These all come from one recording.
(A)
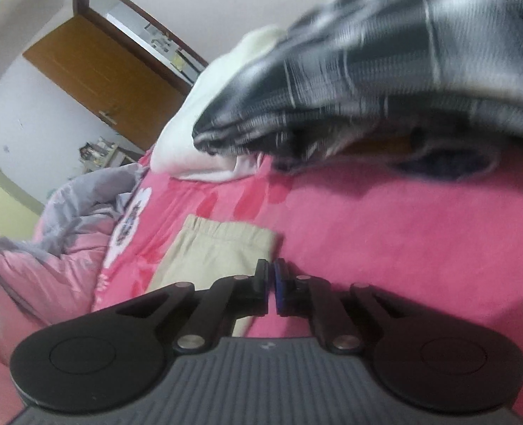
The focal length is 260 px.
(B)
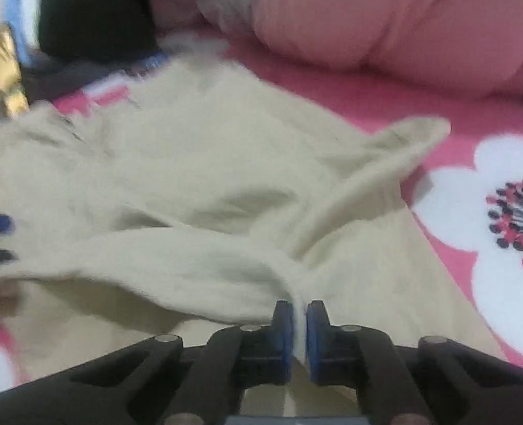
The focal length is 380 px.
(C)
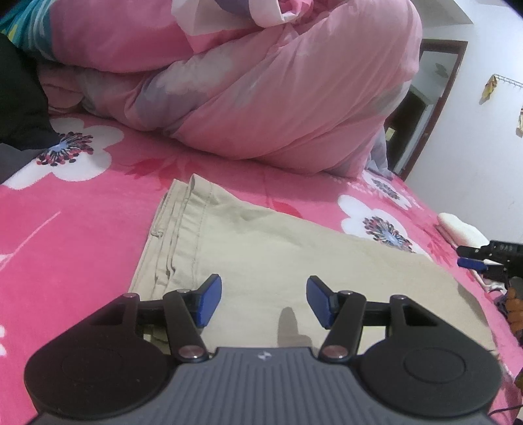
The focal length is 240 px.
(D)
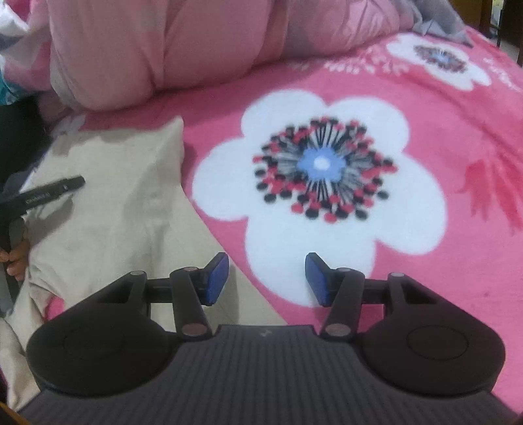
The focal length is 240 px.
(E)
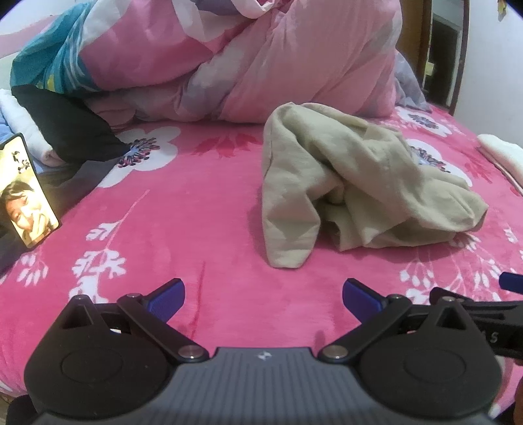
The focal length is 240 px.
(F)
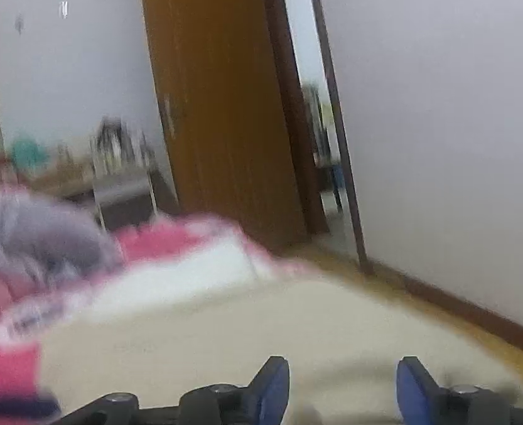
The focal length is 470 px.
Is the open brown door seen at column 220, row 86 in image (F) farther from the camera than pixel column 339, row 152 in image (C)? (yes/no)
yes
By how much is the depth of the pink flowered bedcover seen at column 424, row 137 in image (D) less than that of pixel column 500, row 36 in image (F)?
70.8 cm
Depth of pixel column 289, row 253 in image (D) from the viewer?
approx. 16.2 cm
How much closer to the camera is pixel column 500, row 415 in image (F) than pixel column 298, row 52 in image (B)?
32.7 cm
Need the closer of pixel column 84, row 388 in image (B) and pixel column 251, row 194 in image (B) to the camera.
pixel column 84, row 388 in image (B)
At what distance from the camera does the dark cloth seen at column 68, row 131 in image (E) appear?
approx. 29.5 cm
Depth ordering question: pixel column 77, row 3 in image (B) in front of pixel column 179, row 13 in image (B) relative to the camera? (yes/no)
yes
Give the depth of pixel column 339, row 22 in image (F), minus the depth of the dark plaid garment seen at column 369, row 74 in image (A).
152.1 cm
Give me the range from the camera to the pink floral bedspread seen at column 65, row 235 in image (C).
approx. 16.1 cm
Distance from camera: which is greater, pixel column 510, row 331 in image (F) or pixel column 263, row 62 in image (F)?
pixel column 263, row 62 in image (F)
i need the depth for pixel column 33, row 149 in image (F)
approx. 207.3 cm
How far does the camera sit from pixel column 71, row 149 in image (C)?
approx. 26.6 cm
